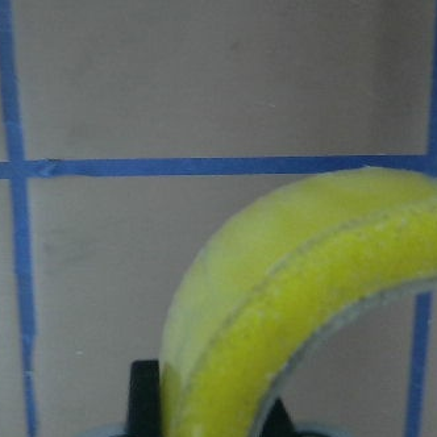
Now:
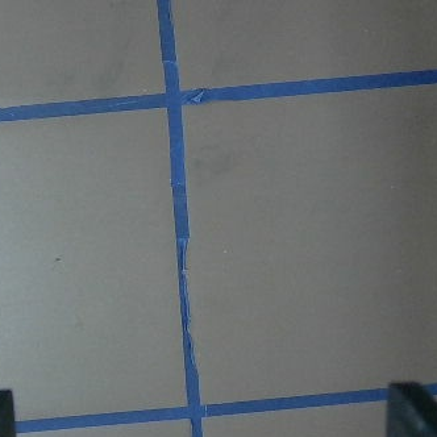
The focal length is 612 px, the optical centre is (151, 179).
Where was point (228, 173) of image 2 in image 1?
[84, 262]
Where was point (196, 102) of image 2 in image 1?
[46, 175]
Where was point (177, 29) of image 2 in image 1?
[22, 84]
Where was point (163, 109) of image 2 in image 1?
[5, 181]
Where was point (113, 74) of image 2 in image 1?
out of view
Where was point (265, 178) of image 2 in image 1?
[129, 271]
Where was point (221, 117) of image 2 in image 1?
[77, 195]
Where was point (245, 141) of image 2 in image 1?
[106, 226]
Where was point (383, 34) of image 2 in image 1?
[284, 108]
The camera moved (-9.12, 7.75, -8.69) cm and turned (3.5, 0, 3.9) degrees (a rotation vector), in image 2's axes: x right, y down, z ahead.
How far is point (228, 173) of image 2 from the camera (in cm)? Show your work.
Same point in image 1: (84, 262)
Lens distortion: small
With the camera's turn undone = (84, 262) rotated by (-3.5, 0, -3.9) degrees = (90, 305)
Disparity in x = 90 - 228 = -138 px
Pixels from centre = 90 - 151 = -61 px
Depth = (focal length × move right - pixels from centre × move ahead) / disparity = (612 × (-9.12) - (-61) × (-8.69)) / (-138) = (-5581.44 - 530.09) / (-138) = -6111.53 / (-138) = 44.3 cm
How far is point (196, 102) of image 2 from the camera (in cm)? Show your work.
Same point in image 1: (46, 175)
Lens distortion: small
With the camera's turn undone = (46, 175) rotated by (-3.5, 0, -3.9) degrees = (47, 220)
Disparity in x = 47 - 196 = -149 px
Pixels from centre = 47 - 151 = -104 px
Depth = (focal length × move right - pixels from centre × move ahead) / disparity = (612 × (-9.12) - (-104) × (-8.69)) / (-149) = (-5581.44 - 903.76) / (-149) = -6485.2 / (-149) = 43.5 cm
